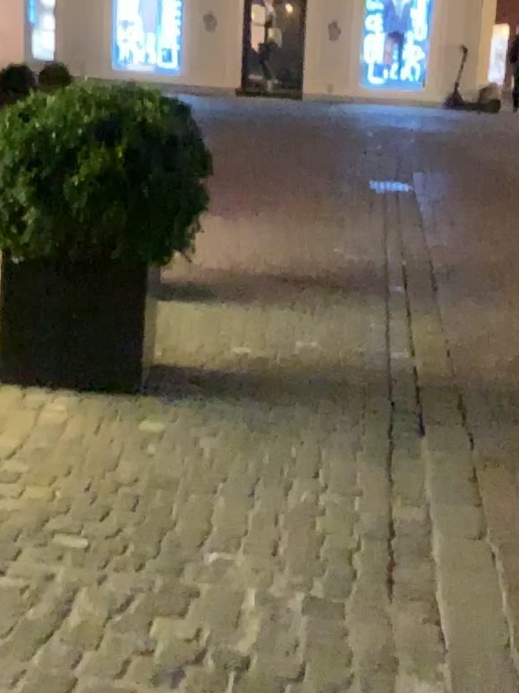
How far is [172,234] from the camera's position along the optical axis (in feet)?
15.6

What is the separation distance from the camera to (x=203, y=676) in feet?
9.04

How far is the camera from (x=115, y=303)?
4.65 meters

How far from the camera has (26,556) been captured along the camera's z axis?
3.28 metres

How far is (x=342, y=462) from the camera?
421cm

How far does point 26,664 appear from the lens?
8.97ft

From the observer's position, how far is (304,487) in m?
3.97

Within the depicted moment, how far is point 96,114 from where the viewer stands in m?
4.50

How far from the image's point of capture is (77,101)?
14.9ft
